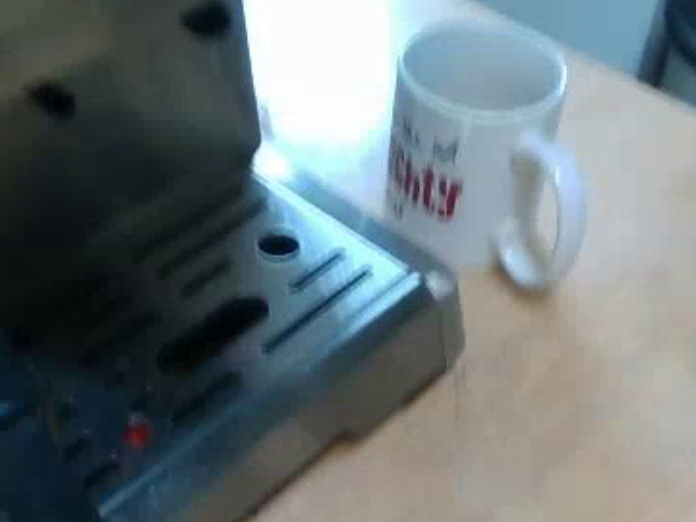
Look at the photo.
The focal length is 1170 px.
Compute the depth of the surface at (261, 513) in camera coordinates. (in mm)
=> Depth: 471 millimeters.
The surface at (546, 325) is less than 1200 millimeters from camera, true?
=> Yes
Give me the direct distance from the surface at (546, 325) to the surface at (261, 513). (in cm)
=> I get 17.3 centimeters.
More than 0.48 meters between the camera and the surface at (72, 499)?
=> No
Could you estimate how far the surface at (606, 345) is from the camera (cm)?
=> Roughly 55.4 centimeters.
